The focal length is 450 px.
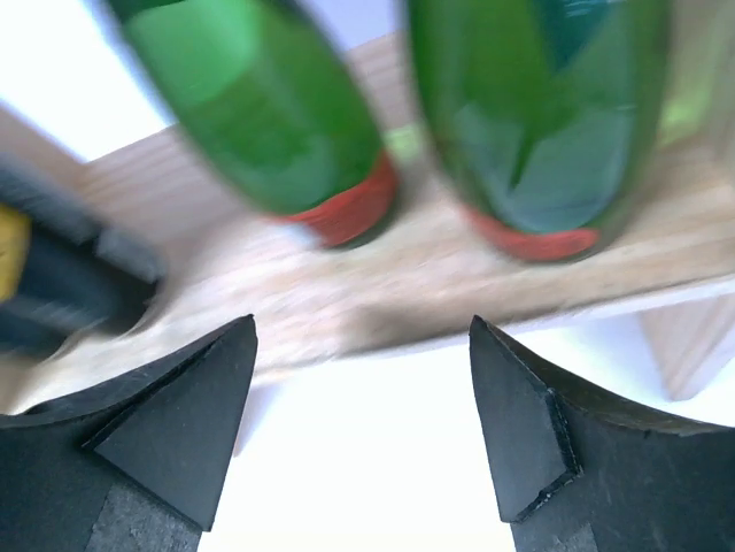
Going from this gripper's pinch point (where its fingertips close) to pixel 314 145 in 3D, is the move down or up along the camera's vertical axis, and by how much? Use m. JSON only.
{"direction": "up", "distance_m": 0.063}

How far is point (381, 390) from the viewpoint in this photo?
15.70 inches

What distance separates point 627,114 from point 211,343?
4.65 inches

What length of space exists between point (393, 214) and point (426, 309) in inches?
2.03

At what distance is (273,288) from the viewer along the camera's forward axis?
218mm

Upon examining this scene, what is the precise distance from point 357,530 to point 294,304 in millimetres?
241

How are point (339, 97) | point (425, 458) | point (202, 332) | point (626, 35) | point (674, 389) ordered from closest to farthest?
point (626, 35) < point (339, 97) < point (202, 332) < point (674, 389) < point (425, 458)

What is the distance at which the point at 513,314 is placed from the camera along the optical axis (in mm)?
168

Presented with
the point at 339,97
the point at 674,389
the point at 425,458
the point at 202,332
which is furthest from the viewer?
the point at 425,458

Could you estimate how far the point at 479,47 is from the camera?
9.6 cm

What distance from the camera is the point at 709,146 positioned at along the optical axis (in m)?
0.17

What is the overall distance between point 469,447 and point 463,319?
8.46 inches

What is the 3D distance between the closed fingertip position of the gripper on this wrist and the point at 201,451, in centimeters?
6.1

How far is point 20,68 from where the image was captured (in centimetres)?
40.3

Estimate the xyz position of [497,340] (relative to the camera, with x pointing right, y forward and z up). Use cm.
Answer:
(3.2, 11.8, -1.8)

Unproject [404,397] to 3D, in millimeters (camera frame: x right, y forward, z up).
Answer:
(24, 388, -106)

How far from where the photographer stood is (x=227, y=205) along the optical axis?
25.8 cm

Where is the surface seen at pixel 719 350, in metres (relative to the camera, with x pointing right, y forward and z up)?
(0.165, 0.215, -0.037)

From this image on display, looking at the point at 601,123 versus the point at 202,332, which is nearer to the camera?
the point at 601,123

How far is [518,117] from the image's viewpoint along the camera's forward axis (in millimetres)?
108

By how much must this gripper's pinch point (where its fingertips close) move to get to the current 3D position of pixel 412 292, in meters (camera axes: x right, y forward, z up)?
(0.020, 0.039, 0.011)

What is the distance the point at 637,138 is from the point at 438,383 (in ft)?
0.96

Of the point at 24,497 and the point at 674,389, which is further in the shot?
the point at 674,389

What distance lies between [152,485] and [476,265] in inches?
5.36

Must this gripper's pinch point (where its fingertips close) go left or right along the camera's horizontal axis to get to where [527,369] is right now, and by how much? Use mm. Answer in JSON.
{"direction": "right", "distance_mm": 38}

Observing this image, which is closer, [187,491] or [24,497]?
[24,497]

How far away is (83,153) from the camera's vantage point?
1.106 ft
